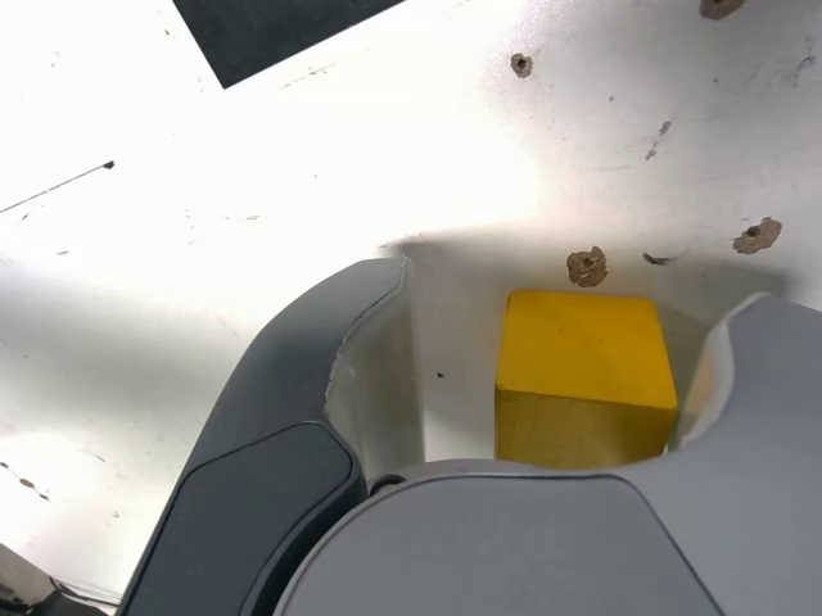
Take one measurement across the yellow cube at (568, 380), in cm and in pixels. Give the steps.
Real size ≈ 3.8 cm
Opposite edges: (497, 377), (673, 386)
Size in the image = sqrt((673 - 497)^2 + (386 - 377)^2) = 176 px
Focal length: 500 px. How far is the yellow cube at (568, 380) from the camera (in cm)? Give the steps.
Distance = focal length * real size / size in the image = 500 * 3.8 / 176 = 10.8 cm
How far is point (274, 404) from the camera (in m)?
0.080
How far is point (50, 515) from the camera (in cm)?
37.2
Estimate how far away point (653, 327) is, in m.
0.126
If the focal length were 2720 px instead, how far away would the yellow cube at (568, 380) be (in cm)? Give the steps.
Distance = focal length * real size / size in the image = 2720 * 3.8 / 176 = 58.7 cm
